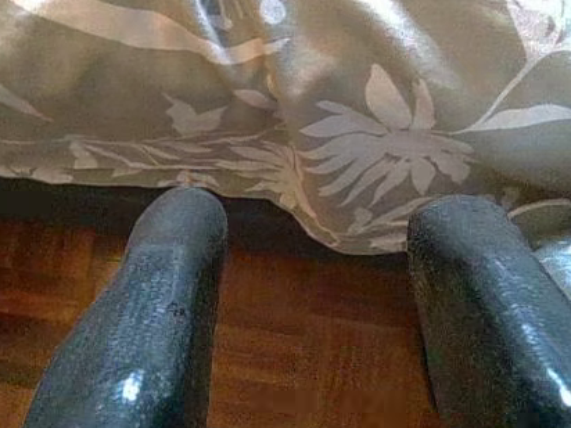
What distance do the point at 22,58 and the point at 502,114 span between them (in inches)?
7.32

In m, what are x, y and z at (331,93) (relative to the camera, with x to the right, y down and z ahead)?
(0.017, -0.045, 0.205)

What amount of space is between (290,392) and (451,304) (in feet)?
1.792

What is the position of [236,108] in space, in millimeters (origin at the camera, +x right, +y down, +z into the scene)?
(-20, -42, 218)

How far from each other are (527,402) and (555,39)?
160mm

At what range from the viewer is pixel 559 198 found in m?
0.236

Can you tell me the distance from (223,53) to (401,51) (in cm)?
6.4

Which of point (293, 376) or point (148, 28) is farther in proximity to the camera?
point (293, 376)

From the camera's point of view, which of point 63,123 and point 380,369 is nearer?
point 63,123

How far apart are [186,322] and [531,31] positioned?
16.8 centimetres

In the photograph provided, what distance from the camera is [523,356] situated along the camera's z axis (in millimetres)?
62

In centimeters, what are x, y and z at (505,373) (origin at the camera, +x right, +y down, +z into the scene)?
(2.5, 1.8, 6.3)

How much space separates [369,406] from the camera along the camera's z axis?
1.923 feet

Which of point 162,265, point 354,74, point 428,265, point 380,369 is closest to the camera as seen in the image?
point 162,265

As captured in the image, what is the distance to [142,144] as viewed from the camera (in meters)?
0.255

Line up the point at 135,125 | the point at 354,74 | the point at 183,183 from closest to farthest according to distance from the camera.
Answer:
the point at 354,74 → the point at 135,125 → the point at 183,183

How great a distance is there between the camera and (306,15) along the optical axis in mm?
191

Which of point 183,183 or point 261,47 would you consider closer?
point 261,47

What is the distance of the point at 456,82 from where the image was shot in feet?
0.640

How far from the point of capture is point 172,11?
0.650 feet

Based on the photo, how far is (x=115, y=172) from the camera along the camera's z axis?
28.9cm

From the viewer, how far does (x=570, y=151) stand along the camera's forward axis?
8.18 inches
